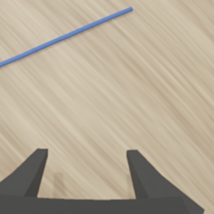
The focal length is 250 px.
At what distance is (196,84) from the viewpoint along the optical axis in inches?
8.52

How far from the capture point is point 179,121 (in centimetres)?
21.2

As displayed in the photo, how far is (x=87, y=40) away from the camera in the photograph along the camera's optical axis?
208 mm

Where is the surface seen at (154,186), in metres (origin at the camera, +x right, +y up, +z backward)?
(0.022, -0.036, -0.110)

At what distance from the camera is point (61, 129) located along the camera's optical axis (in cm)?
20.1

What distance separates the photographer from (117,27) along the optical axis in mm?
212

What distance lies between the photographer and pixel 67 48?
0.676 ft

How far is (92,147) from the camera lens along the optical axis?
0.203 m

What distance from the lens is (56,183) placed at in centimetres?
19.8

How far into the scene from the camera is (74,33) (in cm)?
20.4
